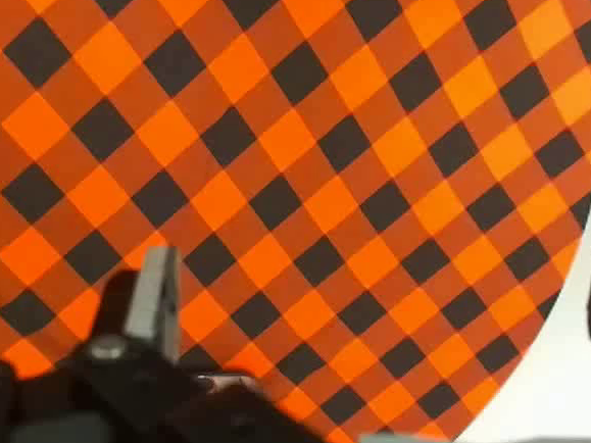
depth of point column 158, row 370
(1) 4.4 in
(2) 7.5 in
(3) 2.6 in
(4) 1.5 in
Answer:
(1)
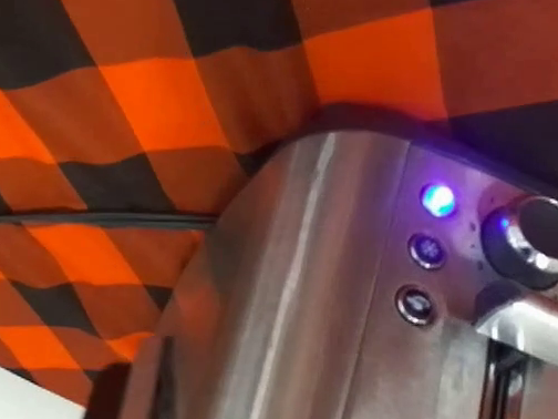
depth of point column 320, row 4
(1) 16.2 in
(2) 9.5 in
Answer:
(2)
